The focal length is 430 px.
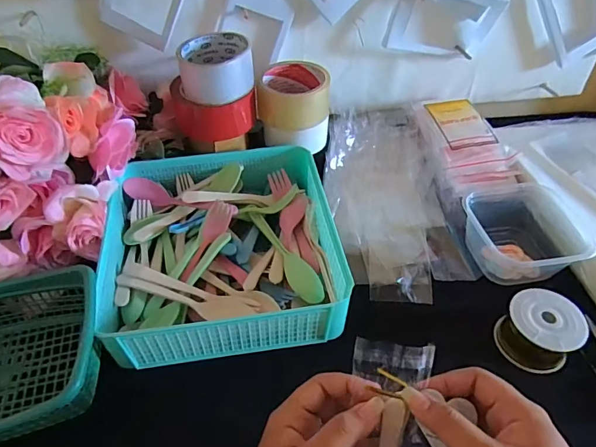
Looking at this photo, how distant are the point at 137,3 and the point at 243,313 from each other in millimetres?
428

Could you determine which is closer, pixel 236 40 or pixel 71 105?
pixel 71 105

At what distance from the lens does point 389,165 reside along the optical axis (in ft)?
2.031

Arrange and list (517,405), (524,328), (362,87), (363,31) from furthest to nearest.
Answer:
(362,87)
(363,31)
(524,328)
(517,405)

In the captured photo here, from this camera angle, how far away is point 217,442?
2.011 feet

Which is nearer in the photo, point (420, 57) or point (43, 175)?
point (43, 175)

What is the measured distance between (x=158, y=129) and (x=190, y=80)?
0.106 meters

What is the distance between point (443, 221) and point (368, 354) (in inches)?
12.21

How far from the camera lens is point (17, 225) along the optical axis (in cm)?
45.1

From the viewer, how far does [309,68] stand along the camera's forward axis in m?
0.570

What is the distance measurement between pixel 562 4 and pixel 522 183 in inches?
10.08

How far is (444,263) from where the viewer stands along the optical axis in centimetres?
52.2

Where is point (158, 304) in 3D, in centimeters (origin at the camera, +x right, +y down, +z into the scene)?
(-15.0, 8.7, 45.5)

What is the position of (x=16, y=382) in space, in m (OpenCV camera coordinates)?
(-0.278, 0.156, 0.412)

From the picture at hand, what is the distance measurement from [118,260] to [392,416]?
32.9 centimetres

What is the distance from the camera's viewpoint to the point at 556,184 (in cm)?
57.0

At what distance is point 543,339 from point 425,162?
285mm

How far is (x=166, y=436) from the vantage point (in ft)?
1.902

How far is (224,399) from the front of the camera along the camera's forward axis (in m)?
0.633

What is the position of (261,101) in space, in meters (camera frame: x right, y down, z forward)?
(-0.049, -0.162, 0.570)

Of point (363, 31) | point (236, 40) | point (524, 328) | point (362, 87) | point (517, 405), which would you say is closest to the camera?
point (517, 405)

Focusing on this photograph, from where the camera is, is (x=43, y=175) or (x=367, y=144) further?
(x=367, y=144)

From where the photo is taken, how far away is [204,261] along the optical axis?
477 mm
